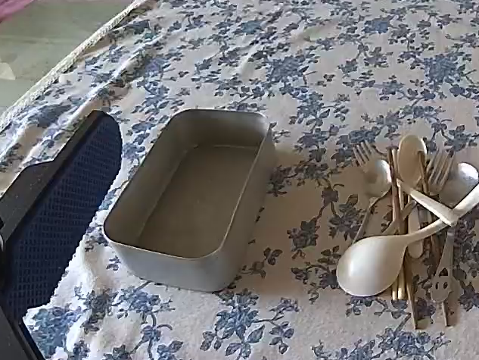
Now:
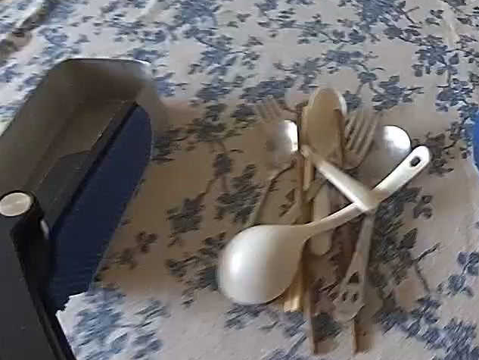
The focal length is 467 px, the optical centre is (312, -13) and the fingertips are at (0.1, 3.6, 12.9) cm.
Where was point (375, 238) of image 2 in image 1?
[455, 245]
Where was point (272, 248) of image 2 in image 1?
[381, 253]
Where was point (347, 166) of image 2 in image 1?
[431, 193]
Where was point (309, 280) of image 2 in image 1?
[409, 276]
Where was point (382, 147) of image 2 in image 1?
[457, 178]
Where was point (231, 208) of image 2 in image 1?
[341, 228]
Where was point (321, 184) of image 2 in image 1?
[412, 207]
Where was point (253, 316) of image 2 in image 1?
[367, 305]
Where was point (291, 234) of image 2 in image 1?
[394, 242]
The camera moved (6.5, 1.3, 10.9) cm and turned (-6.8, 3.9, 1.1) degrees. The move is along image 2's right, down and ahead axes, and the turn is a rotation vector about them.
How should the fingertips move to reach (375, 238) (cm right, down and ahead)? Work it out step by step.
Match in image 1: (455, 245)
Lens distortion: too large to triangulate
Depth by eye ≈ 28.9 cm
Right of the camera ≈ 4.4 cm
Down from the camera ≈ 17.4 cm
Offset = (right, down, depth) - fingertips = (4.4, 17.4, 28.9) - (0.1, 3.6, 12.9) = (4.3, 13.8, 16.0) cm
Is that point where the fingertips would close? no
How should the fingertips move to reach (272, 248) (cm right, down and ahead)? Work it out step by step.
Match in image 1: (381, 253)
Lens distortion: too large to triangulate
Depth by eye ≈ 26.2 cm
Right of the camera ≈ -2.5 cm
Down from the camera ≈ 16.5 cm
Offset = (right, down, depth) - fingertips = (-2.5, 16.5, 26.2) - (0.1, 3.6, 12.9) = (-2.6, 12.9, 13.3) cm
Is that point where the fingertips would close? no
